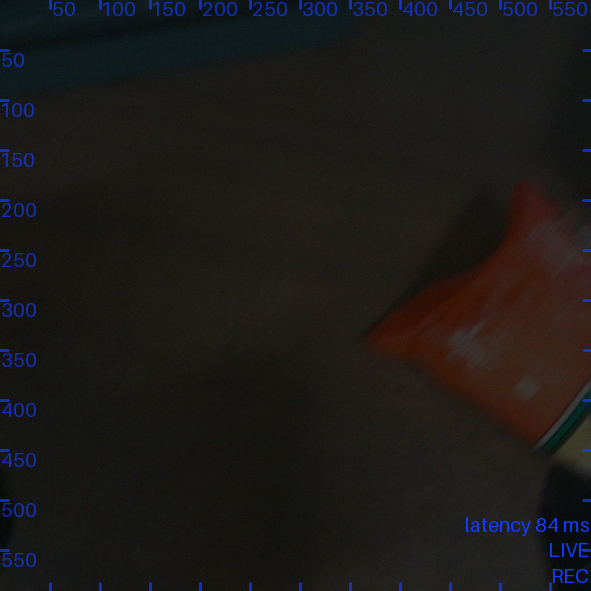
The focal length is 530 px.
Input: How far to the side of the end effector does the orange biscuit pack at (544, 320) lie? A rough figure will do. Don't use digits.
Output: Right by nine centimetres
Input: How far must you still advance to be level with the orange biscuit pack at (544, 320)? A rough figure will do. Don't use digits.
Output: Eight centimetres
